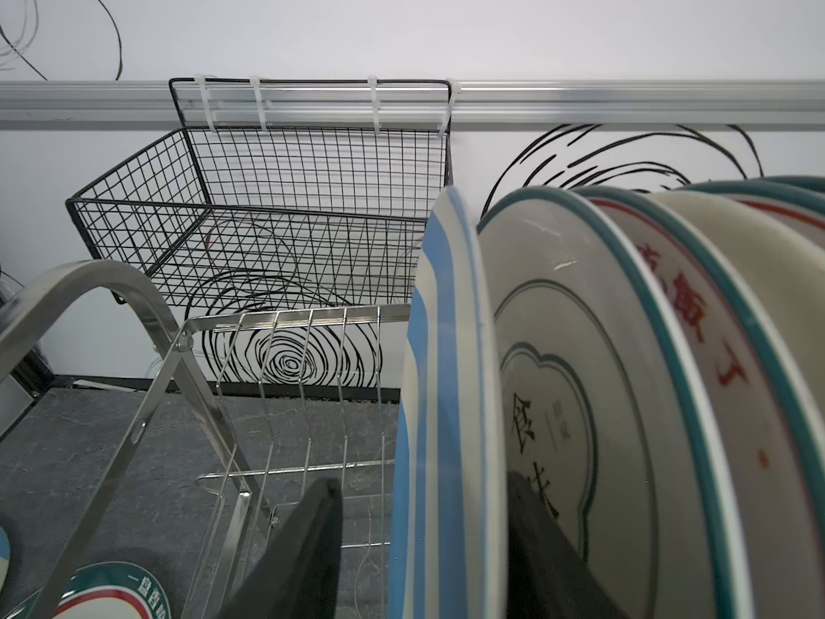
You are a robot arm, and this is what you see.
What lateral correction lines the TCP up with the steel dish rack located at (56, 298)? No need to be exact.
Left: 0.16 m.

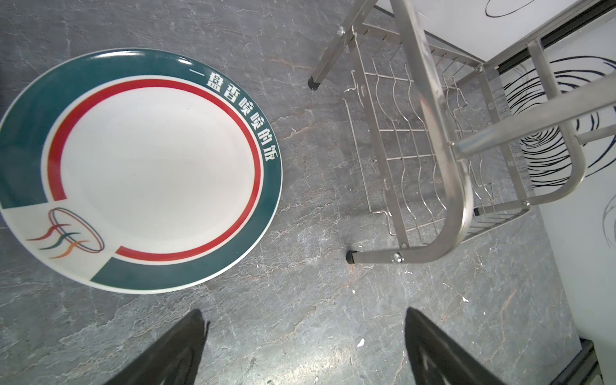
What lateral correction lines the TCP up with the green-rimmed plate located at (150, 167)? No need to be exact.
Left: 0.14 m.

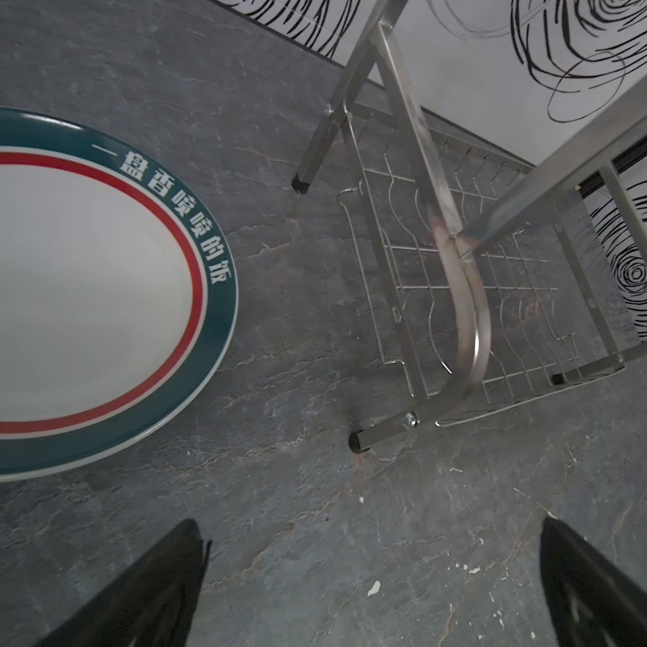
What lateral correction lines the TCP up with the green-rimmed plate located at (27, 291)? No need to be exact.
Left: 0.19 m.

